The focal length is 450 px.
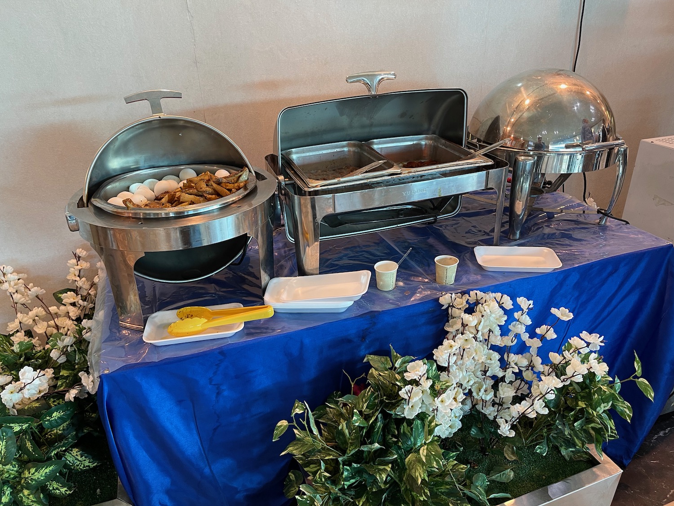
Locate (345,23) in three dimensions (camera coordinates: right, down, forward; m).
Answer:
(0.03, -0.85, 1.67)

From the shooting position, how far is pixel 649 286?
1.43 m

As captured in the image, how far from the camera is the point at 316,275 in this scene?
1.27 m

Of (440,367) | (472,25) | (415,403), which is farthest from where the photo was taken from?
(472,25)

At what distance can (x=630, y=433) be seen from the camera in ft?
5.09

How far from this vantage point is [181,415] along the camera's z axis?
1.09 meters

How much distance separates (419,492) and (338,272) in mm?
592

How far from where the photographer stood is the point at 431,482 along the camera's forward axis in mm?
1086

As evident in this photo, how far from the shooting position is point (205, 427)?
1.12 m

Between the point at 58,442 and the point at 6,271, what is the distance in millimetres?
567

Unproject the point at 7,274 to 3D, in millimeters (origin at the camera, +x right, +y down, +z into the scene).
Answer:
(-1037, 67, 1413)

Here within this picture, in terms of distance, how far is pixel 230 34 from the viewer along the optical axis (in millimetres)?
1543

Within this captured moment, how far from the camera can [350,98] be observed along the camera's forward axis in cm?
142

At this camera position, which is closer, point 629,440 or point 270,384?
point 270,384

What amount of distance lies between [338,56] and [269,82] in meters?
0.29

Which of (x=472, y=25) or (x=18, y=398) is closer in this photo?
(x=18, y=398)

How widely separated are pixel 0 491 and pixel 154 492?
13.8 inches

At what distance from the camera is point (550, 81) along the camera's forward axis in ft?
4.74

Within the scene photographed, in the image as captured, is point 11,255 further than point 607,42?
No

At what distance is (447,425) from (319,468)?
0.33 metres

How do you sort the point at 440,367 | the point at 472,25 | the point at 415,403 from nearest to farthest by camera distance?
the point at 415,403, the point at 440,367, the point at 472,25

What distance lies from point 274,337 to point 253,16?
3.69ft

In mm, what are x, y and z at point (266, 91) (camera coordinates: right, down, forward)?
(-262, -600, 1665)
